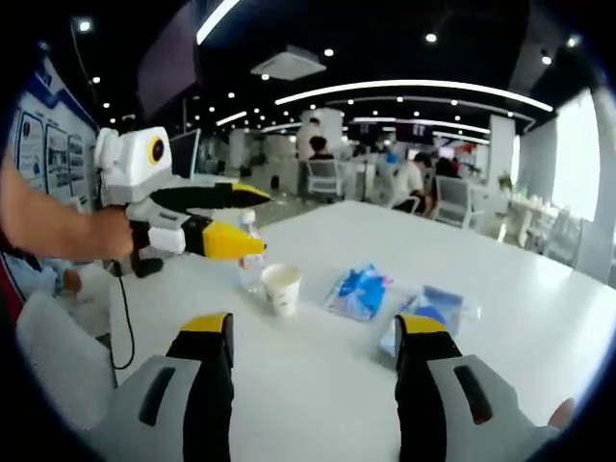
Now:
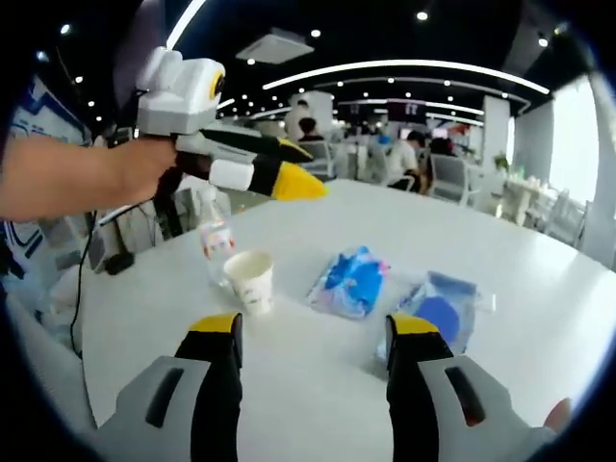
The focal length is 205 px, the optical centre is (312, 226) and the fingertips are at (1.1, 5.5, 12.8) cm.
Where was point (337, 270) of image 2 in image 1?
[349, 283]
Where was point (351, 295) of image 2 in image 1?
[361, 301]
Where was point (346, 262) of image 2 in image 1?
[357, 276]
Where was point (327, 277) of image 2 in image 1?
[340, 288]
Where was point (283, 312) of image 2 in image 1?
[304, 313]
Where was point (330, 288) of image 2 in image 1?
[344, 295]
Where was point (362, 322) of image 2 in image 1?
[368, 323]
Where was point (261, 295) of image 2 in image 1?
[289, 300]
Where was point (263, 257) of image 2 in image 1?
[293, 269]
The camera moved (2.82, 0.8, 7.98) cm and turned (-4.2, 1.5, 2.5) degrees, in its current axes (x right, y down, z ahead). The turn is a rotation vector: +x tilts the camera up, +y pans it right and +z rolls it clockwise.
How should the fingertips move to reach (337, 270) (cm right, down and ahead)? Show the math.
Same point in image 1: (349, 283)
Lens distortion: small
With the camera's turn undone = (349, 283) rotated by (4.2, -1.5, -2.5) degrees = (345, 265)
Shift in x = 345 − 337 = 8 px, too small to triangulate
Depth ≈ 34.6 cm
Right of the camera ≈ 4.3 cm
Down from the camera ≈ 7.6 cm
From the fingertips = (right, down, depth) − fingertips = (4.3, 7.6, 34.6) − (1.1, 5.5, 12.8) = (3.2, 2.1, 21.8) cm
Would closing now pinch that exact spot? no
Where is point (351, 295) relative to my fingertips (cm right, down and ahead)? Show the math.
Same point in image 1: (361, 301)
Lens distortion: too large to triangulate
Depth ≈ 28.8 cm
Right of the camera ≈ 5.9 cm
Down from the camera ≈ 10.1 cm
From the fingertips = (right, down, depth) − fingertips = (5.9, 10.1, 28.8) − (1.1, 5.5, 12.8) = (4.8, 4.6, 16.0) cm
Would closing now pinch that exact spot? no
